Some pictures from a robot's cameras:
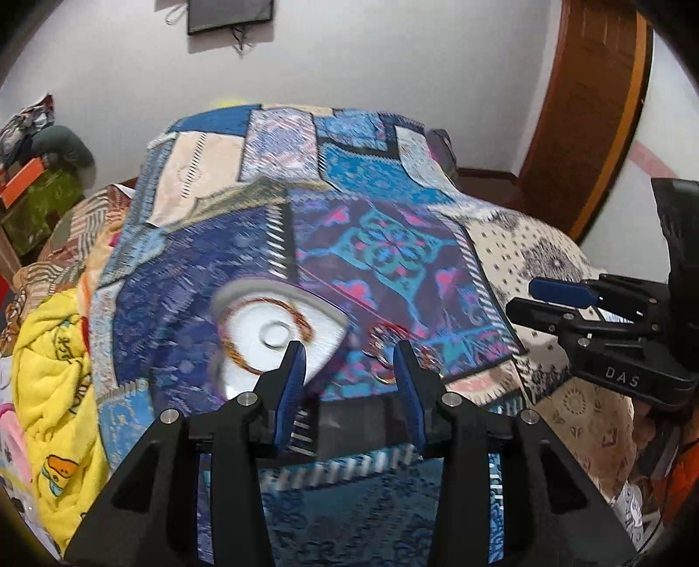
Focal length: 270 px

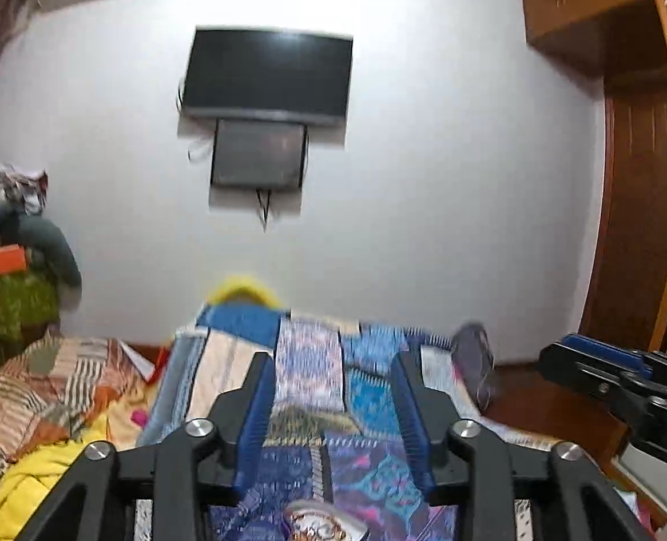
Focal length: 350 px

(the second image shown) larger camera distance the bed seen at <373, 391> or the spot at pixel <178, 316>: the spot at pixel <178, 316>
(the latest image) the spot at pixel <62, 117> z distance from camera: 125 centimetres
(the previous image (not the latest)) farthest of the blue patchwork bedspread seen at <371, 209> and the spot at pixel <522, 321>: the blue patchwork bedspread seen at <371, 209>
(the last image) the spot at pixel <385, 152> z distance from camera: 158 centimetres
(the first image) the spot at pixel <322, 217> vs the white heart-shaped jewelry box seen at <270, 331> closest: the white heart-shaped jewelry box seen at <270, 331>
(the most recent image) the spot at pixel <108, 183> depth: 139 centimetres
